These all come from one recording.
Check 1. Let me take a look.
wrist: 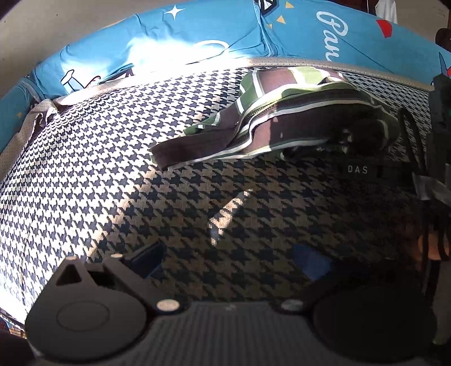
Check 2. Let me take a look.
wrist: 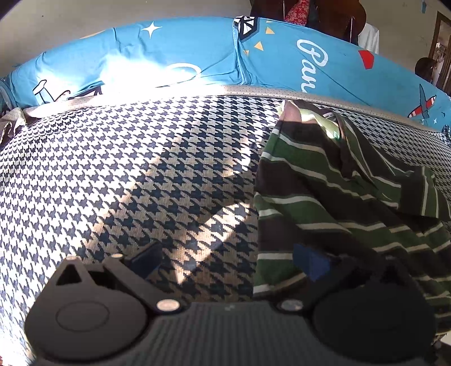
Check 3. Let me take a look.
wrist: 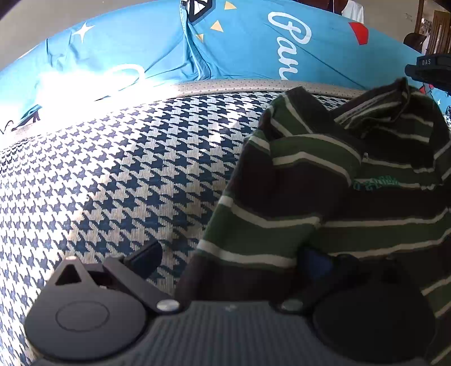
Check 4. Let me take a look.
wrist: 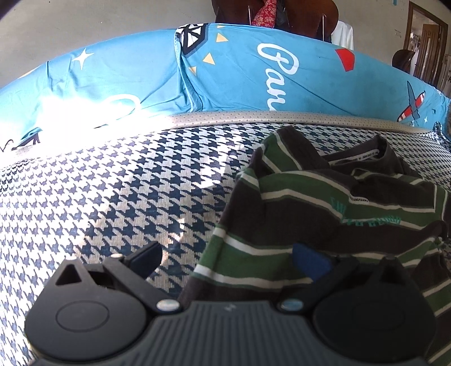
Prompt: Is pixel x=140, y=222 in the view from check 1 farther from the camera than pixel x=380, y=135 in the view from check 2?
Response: No.

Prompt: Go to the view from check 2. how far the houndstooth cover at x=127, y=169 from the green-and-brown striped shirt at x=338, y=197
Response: Around 10.8 inches.

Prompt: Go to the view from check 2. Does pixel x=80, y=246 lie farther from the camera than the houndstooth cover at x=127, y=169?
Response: No.

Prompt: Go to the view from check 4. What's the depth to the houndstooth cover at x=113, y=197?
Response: Around 8.7 inches.

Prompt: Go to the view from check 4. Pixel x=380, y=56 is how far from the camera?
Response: Around 89.6 inches.

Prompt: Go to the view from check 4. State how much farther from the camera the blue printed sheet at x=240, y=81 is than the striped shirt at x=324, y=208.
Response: Around 5.5 inches.

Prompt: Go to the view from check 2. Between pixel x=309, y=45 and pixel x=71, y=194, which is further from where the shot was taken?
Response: Pixel x=309, y=45.

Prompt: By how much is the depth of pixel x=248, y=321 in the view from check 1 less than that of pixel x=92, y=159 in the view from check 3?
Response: 6.2 inches.

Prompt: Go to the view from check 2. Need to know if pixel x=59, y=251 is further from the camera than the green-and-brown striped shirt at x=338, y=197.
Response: No.

